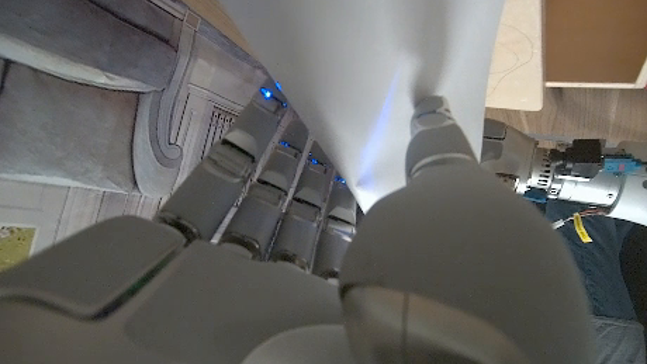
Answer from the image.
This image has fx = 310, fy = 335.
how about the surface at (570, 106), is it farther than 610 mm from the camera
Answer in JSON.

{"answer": false}

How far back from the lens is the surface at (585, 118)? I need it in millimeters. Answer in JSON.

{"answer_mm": 421}

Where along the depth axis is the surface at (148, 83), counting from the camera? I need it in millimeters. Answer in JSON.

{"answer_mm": 576}

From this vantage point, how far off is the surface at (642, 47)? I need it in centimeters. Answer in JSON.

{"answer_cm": 19.6}

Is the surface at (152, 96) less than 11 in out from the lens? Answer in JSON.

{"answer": false}

